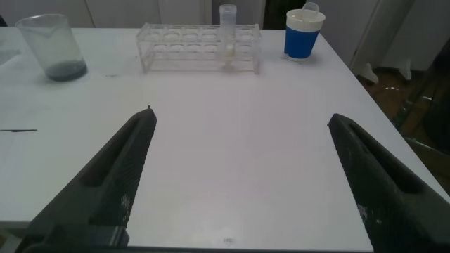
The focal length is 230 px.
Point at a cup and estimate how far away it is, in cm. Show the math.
Pixel: (46, 31)
Edges: (34, 54), (73, 39)
Apparent span = sqrt((73 - 34)^2 + (54 - 39)^2) = 42 px
Actual span ≈ 7.1 cm
Depth = focal length * actual span / apparent span = 230 * 7.1 / 42 = 38.9 cm
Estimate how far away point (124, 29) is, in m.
0.635
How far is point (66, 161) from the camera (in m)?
0.304
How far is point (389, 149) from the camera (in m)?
0.322
